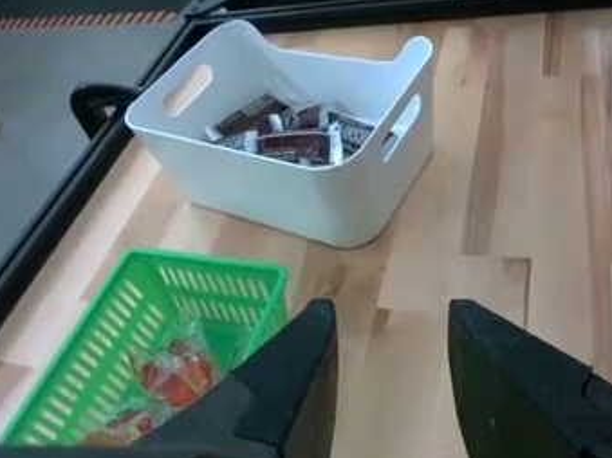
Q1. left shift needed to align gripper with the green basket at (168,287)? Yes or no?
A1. yes

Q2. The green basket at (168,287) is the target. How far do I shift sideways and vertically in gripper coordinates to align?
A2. left: 118 millimetres, then down: 107 millimetres

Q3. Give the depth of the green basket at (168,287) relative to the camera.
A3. approximately 363 millimetres

